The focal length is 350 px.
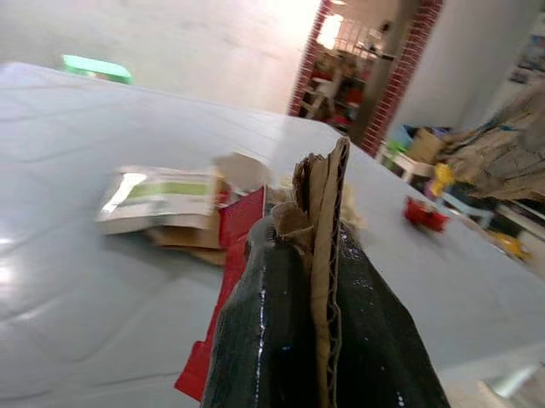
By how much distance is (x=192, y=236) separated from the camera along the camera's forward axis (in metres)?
0.306

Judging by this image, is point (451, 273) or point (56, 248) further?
point (451, 273)

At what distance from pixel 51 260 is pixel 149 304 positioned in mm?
84

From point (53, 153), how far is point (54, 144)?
0.096 feet

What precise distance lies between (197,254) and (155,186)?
86 mm

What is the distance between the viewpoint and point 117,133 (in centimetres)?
52.6

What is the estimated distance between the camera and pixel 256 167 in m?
0.439

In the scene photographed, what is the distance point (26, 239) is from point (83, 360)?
12.8 centimetres

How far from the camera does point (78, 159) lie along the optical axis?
414mm

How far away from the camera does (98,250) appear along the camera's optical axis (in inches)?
11.02

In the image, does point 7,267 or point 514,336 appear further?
point 514,336

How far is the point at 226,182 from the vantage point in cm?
41.2

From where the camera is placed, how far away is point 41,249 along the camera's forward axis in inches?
10.38

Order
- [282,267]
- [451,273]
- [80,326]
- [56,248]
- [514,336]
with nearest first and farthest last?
[282,267] → [80,326] → [56,248] → [514,336] → [451,273]

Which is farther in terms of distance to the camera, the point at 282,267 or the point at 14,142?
the point at 14,142

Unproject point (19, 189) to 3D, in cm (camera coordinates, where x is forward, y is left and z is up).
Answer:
(32.5, 24.2, 1.1)

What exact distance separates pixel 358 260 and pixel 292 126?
848 millimetres

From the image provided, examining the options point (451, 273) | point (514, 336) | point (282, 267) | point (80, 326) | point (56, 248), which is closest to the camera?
point (282, 267)

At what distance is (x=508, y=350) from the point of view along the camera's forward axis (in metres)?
0.318

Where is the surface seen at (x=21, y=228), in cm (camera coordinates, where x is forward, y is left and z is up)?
(27.9, 20.5, -2.2)

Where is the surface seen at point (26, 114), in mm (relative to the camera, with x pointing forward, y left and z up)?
(494, 356, 125)

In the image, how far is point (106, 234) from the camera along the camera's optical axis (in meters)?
0.299

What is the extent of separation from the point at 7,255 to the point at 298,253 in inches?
10.54
